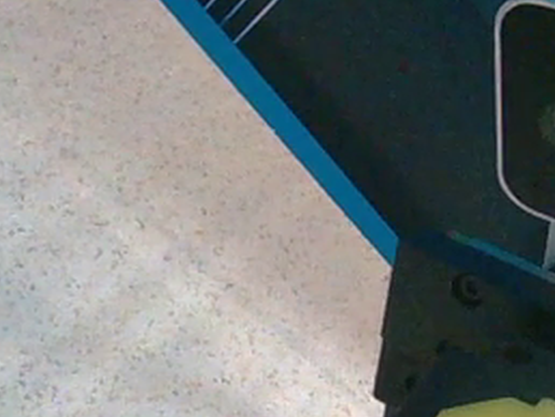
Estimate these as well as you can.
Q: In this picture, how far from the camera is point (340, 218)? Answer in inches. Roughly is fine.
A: 26
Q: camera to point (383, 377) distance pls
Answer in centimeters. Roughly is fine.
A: 17
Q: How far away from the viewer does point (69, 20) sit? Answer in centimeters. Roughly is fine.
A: 57
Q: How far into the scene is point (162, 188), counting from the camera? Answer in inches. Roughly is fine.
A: 21
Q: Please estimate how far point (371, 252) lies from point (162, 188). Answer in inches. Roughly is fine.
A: 8
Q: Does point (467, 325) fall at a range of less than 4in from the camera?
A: No
